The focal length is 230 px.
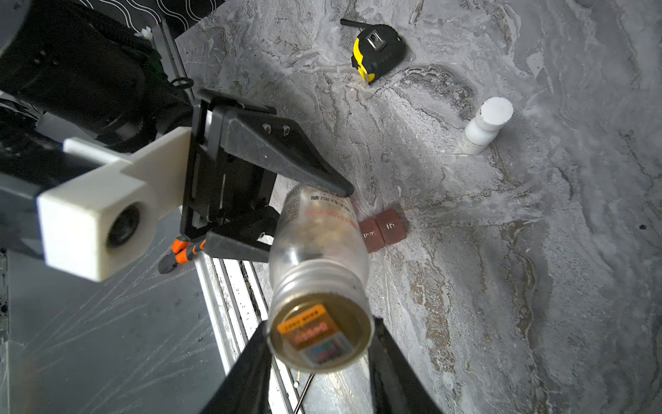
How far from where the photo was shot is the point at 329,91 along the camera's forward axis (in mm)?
388

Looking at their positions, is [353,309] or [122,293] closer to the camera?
[353,309]

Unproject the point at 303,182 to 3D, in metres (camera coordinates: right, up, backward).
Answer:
(-0.010, 0.010, -0.136)

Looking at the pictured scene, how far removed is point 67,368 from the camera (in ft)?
1.261

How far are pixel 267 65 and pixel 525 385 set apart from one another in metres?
0.561

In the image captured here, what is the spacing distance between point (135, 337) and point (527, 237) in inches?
22.56

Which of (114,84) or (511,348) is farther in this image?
(511,348)

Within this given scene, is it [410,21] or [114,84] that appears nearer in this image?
[114,84]

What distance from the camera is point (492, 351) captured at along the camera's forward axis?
26.3 centimetres

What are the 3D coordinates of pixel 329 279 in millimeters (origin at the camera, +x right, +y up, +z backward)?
(3, -27, -84)

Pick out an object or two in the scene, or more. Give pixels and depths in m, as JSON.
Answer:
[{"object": "bottle", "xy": [314, 244], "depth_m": 0.101}]

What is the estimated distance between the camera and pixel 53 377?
0.387 metres

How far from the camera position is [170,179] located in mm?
138

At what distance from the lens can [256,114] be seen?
0.477ft

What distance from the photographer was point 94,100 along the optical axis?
14.5cm

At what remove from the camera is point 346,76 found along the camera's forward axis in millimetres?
386

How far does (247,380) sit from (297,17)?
1.741ft

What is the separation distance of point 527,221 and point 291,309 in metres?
0.332
